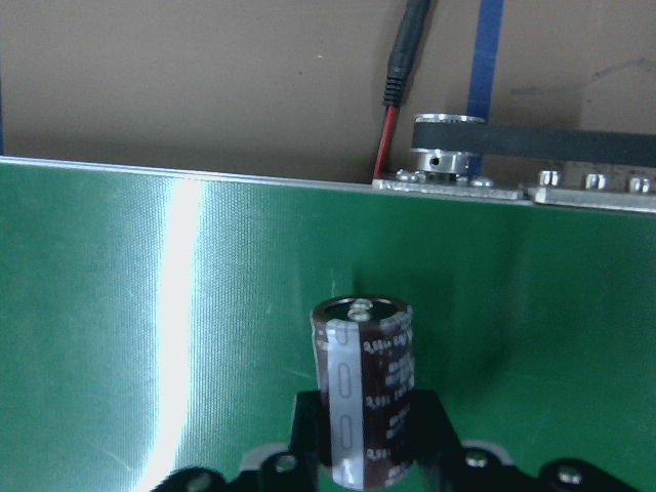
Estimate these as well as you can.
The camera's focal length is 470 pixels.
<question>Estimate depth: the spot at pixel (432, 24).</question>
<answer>Approx. 0.21 metres</answer>
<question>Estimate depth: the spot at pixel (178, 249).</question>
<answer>Approx. 0.18 metres</answer>
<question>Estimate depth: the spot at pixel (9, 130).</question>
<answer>Approx. 0.24 metres</answer>
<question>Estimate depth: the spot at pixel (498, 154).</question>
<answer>Approx. 0.17 metres</answer>
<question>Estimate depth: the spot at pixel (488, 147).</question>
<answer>Approx. 0.17 metres</answer>
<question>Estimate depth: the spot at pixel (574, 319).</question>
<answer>Approx. 0.16 metres</answer>
